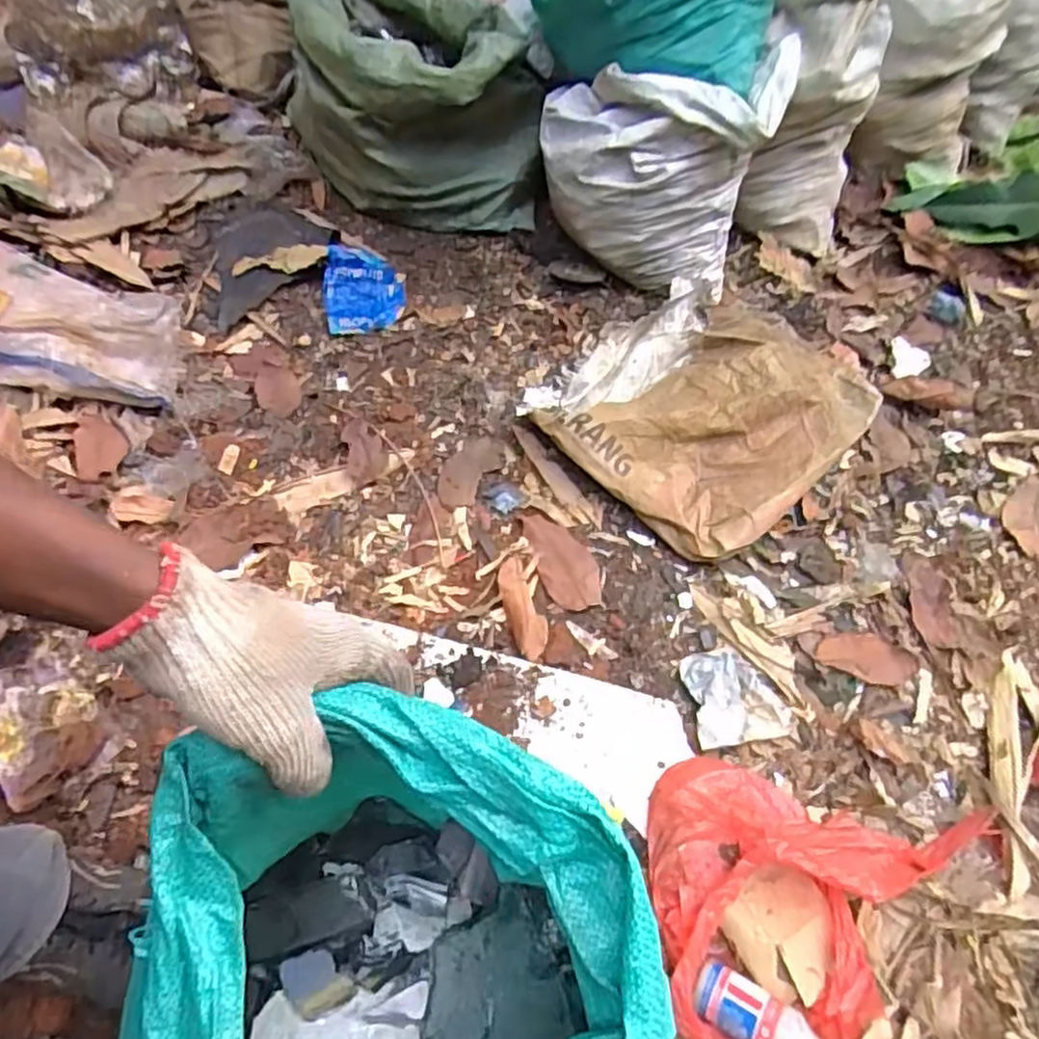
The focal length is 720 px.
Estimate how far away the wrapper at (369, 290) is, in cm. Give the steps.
Edges: (362, 248), (362, 334)
Actual span ~ 13.9 cm
Span in pixels = 334 - 248 = 86 px
Depth = focal length * actual span / span in pixels = 720 * 13.9 / 86 = 116.4 cm
